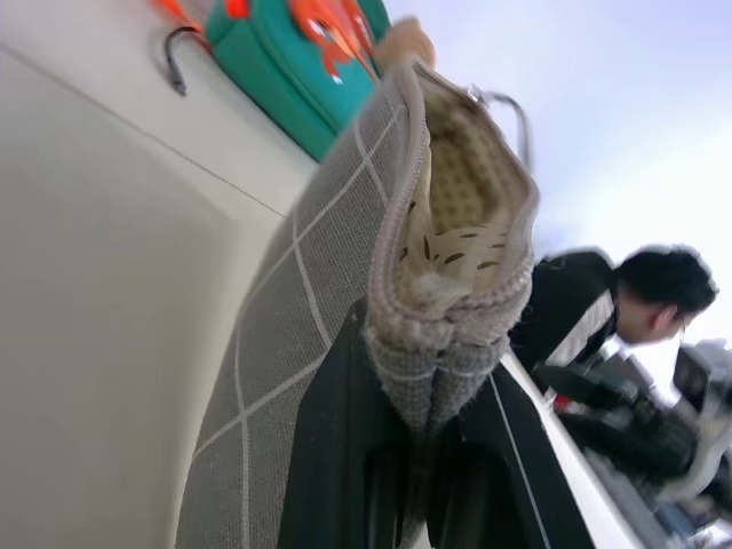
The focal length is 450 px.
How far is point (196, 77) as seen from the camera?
343 mm

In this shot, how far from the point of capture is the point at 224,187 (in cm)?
27.6

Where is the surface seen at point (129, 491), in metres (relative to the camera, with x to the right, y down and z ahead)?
(-0.065, 0.060, 0.123)

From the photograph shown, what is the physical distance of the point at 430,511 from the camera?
0.068m

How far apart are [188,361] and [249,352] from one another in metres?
0.051

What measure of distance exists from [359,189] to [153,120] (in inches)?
7.20

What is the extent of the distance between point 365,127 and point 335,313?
7.1 centimetres

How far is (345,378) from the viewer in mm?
64

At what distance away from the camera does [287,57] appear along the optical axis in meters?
0.423

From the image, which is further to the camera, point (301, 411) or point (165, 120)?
point (165, 120)

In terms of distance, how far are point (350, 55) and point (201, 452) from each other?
41.4cm

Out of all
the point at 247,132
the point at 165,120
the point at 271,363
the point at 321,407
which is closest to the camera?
the point at 321,407

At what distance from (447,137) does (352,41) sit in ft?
1.216

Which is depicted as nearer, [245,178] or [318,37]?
[245,178]

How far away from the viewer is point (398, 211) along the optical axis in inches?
3.31

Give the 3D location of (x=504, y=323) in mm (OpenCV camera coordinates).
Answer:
(19, 6, 61)

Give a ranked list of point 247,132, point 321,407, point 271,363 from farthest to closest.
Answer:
point 247,132 → point 271,363 → point 321,407

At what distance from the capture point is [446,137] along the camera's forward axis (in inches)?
5.44

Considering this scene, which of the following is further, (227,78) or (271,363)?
(227,78)

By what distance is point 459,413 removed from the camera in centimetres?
6.1

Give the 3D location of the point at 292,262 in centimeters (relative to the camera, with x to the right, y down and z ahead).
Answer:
(-2.1, -0.4, 13.4)

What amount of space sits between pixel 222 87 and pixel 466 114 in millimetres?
297

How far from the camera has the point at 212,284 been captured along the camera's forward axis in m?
0.211
